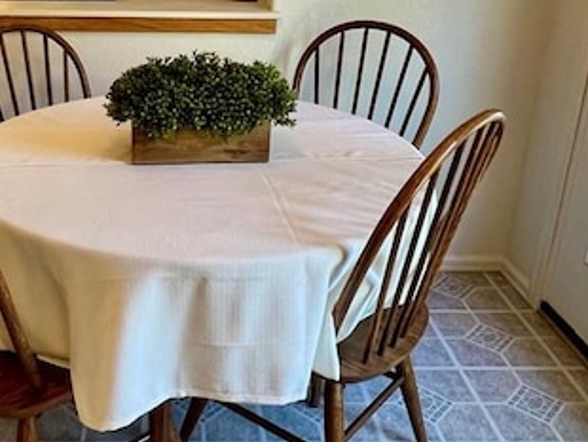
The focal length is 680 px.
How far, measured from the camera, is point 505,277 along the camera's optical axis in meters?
2.83

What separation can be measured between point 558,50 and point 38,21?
5.88 ft

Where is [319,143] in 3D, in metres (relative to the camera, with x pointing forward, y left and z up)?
(1.76, -0.06, 0.20)

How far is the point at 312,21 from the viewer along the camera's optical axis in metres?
2.37

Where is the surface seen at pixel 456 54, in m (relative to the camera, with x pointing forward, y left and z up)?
(2.50, -0.57, 0.60)

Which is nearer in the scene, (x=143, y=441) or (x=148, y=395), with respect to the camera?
(x=148, y=395)

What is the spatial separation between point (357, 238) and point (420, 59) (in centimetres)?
137

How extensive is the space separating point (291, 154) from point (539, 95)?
1.31 m

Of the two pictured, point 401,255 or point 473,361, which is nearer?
point 401,255

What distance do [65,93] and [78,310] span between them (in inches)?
49.5

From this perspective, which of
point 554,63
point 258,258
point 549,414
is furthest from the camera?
point 554,63

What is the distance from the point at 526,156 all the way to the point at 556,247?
39cm

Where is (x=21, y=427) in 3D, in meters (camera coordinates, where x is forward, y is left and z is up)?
(1.30, 0.53, -0.40)

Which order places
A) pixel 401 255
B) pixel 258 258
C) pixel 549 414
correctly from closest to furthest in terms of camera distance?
pixel 258 258 → pixel 401 255 → pixel 549 414

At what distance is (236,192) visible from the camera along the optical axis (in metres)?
1.45

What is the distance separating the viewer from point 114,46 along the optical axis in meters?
2.28

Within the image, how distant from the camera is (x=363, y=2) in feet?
7.79

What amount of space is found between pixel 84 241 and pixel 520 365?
1.60 m

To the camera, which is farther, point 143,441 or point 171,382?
point 143,441

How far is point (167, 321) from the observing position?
122cm

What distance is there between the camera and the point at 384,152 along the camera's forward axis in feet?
5.70

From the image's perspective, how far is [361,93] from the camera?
252 cm

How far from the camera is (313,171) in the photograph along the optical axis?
5.21 ft
